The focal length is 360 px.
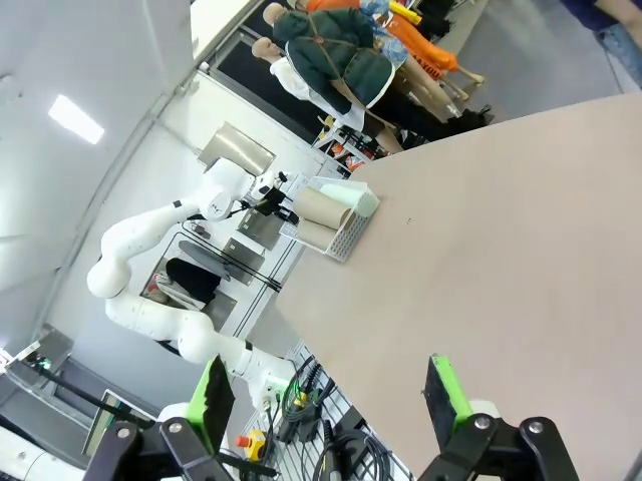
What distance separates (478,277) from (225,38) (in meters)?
4.462

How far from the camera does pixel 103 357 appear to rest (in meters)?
3.568

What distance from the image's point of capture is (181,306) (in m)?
3.823

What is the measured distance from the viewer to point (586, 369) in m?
0.279

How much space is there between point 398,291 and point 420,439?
0.286 metres

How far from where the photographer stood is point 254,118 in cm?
413.4

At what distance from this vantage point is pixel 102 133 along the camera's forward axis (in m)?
2.900

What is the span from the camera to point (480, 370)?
397 mm

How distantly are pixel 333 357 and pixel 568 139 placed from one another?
0.577 m

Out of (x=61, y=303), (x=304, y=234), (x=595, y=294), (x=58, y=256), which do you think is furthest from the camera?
(x=61, y=303)

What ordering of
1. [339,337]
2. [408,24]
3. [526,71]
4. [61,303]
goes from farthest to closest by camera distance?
[61,303] → [408,24] → [526,71] → [339,337]

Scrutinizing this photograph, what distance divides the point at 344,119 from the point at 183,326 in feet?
6.466

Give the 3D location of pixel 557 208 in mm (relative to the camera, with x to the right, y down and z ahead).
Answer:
(308, -57, 413)

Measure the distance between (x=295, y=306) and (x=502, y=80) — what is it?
249.4 centimetres

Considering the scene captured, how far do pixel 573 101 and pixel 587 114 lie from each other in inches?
65.46

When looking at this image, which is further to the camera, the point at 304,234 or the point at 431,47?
the point at 431,47

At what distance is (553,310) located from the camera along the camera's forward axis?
0.350m

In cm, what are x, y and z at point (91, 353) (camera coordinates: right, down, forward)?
(-271.1, 118.2, 351.9)

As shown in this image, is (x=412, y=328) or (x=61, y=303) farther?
(x=61, y=303)

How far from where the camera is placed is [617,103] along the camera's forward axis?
37.3cm

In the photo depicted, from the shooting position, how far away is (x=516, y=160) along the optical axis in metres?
0.534

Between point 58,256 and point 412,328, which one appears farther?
point 58,256

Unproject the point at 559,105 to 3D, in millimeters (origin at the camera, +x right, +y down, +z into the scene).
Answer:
(1363, -850, 1691)
